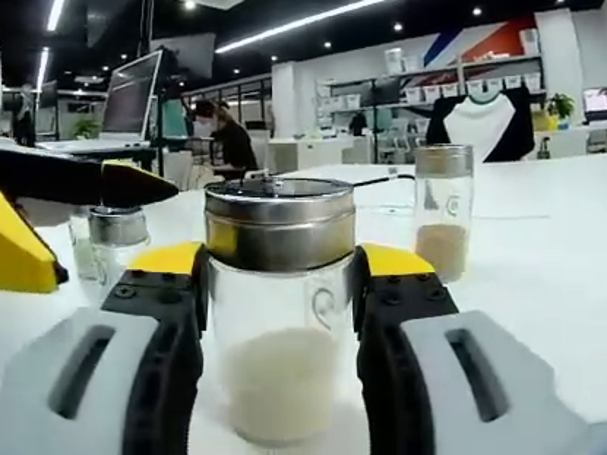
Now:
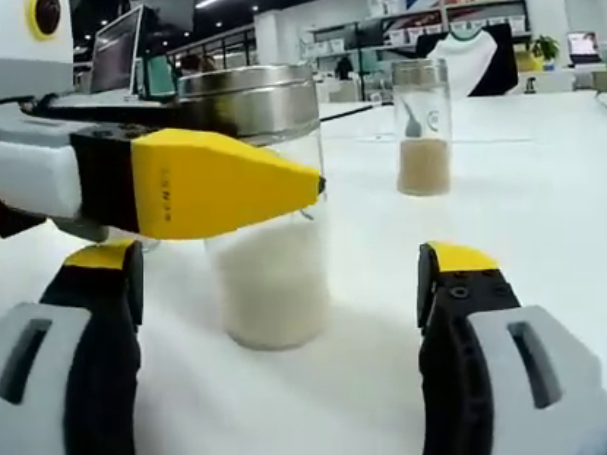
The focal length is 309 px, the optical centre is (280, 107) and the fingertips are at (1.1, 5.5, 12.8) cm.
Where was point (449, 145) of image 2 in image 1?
[468, 230]
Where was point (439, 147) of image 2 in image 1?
[458, 233]
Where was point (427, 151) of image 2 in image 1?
[446, 237]
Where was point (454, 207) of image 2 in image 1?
[469, 294]
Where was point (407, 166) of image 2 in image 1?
[424, 250]
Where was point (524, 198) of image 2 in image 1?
[540, 284]
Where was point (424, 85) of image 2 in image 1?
[448, 174]
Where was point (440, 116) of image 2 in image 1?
[461, 202]
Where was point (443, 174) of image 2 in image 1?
[461, 260]
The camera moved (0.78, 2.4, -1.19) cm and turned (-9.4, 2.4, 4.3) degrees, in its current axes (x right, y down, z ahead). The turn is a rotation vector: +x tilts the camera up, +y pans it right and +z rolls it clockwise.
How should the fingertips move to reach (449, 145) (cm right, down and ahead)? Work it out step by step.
In image 1: (468, 230)
Lens distortion: too large to triangulate
Estimated depth ~ 25.2 cm
Right of the camera ~ 15.6 cm
Down from the camera ~ 3.5 cm
Offset = (right, down, depth) - fingertips = (15.6, 3.5, 25.2) - (1.1, 5.5, 12.8) = (14.5, -2.0, 12.4) cm
Is that point where the fingertips would close? no
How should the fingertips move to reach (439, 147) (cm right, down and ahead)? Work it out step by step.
In image 1: (458, 233)
Lens distortion: too large to triangulate
Estimated depth ~ 24.7 cm
Right of the camera ~ 14.2 cm
Down from the camera ~ 3.5 cm
Offset = (right, down, depth) - fingertips = (14.2, 3.5, 24.7) - (1.1, 5.5, 12.8) = (13.1, -2.0, 11.9) cm
Is that point where the fingertips would close? no
